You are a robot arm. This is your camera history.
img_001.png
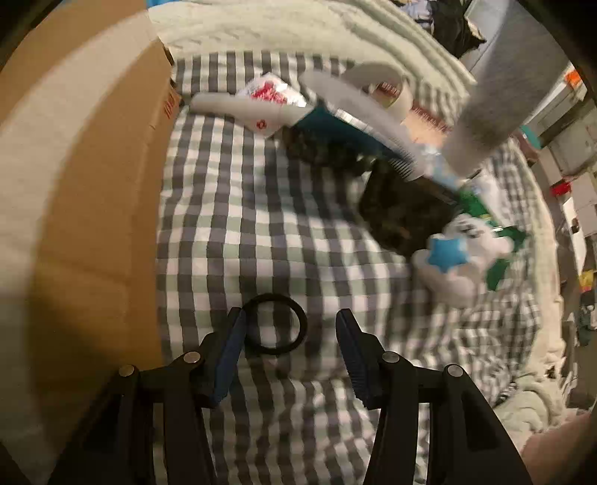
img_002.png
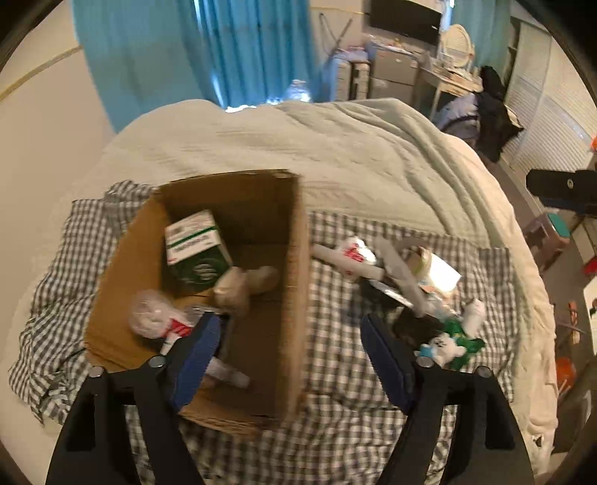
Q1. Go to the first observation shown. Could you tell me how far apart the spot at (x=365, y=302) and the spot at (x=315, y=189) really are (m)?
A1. 0.095 m.

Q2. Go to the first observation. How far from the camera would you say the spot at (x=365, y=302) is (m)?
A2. 0.133 m.

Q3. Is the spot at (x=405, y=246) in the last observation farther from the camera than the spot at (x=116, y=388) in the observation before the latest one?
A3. Yes.

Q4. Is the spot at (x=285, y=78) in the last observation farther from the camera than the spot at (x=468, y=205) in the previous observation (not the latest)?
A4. Yes.

